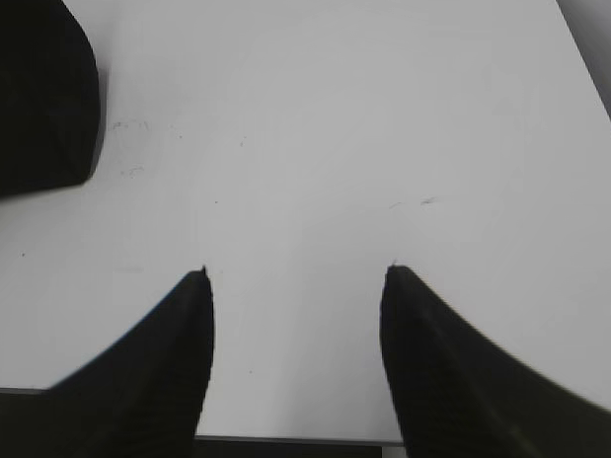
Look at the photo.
| farther item, the point at <368, 24> vs the point at <113, 180> | point at <368, 24> |
| farther item, the point at <7, 221> vs the point at <329, 63> | point at <329, 63> |
| farther item, the point at <584, 286> vs the point at <545, 56> | point at <545, 56> |
